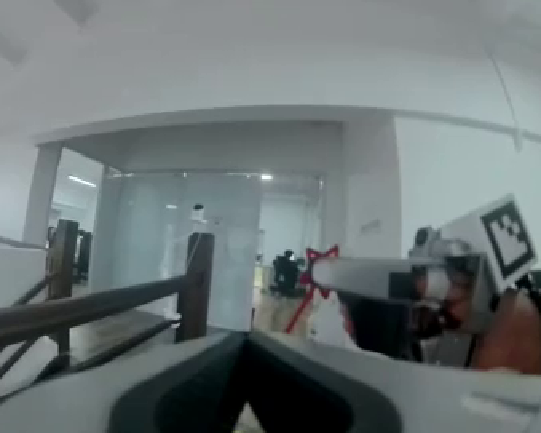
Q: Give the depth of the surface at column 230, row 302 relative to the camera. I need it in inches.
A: The depth is 139.1 in.
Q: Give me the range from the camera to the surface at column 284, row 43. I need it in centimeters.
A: Roughly 166.6 cm.
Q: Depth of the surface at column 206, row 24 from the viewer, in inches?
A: Close to 70.0 in.
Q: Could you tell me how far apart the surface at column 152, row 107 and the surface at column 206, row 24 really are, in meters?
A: About 0.953 m.
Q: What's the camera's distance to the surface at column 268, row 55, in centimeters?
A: Its depth is about 166.1 cm.
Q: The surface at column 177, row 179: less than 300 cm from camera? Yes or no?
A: No.
